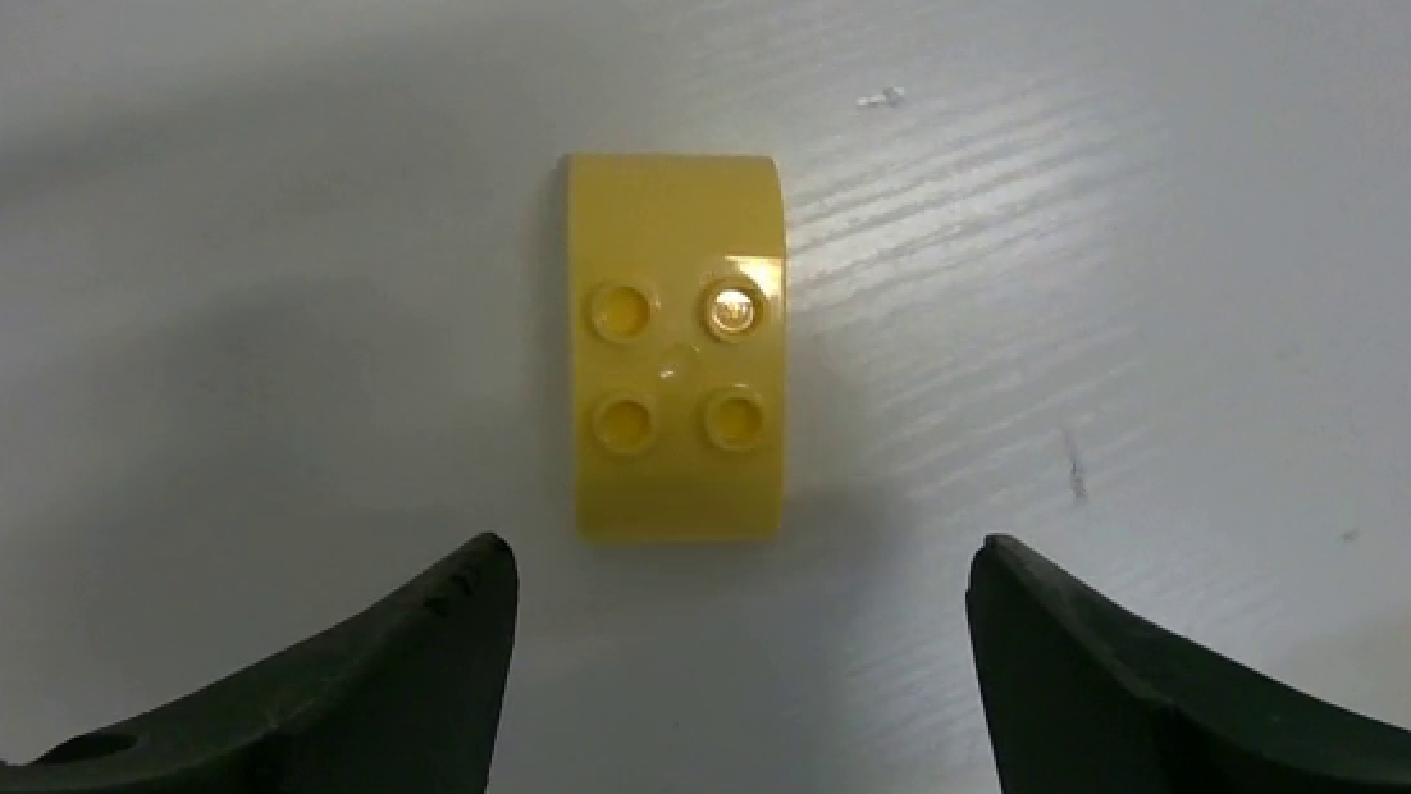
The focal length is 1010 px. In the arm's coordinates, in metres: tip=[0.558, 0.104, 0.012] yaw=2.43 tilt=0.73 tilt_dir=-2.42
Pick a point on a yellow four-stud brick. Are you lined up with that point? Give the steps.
Yellow four-stud brick: pixel (677, 349)
Going straight down, the gripper lands at: (734, 547)
Gap right in the image ≈ -0.008 m
Gap up in the image ≈ 0.031 m
Image right, in the arm's axes = (cos(yaw), sin(yaw)) = (cos(2.43), sin(2.43)) = (-0.757, 0.653)
Image up, in the arm's axes = (-sin(yaw), cos(yaw)) = (-0.653, -0.757)
Move = gap right · image right + gap up · image up = -0.008 · (-0.757, 0.653) + 0.031 · (-0.653, -0.757) = (-0.014, -0.029) m
Target = tip + move = (0.558, 0.104) + (-0.014, -0.029) = (0.544, 0.075) m
Distance to move = √((-0.014)² + (-0.029)²) = 0.032 m
Lined up (within 0.02 m)? 0.032 ≥ 0.02, so no
